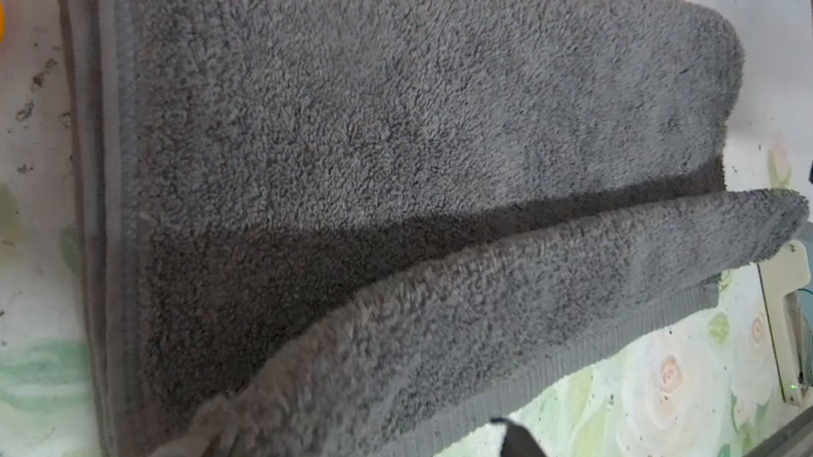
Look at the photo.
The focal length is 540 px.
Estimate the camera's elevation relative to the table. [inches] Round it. 7 inches
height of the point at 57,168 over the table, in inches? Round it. 0 inches
